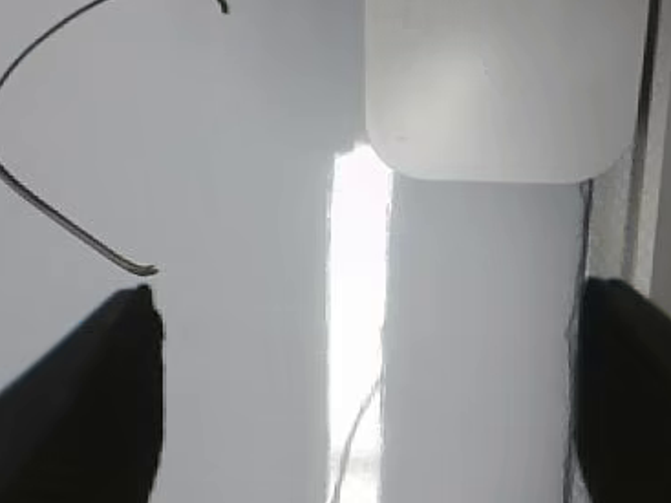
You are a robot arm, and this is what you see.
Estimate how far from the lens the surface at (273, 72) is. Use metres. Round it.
0.23 metres from the camera.
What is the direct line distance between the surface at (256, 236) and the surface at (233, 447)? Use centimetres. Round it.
Straight line: 6 centimetres.
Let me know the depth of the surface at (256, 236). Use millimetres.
Maybe 245 millimetres.
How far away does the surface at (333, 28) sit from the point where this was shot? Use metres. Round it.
0.22 metres or so.
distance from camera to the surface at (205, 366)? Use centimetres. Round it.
Roughly 26 centimetres.
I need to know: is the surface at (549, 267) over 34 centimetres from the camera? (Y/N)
N
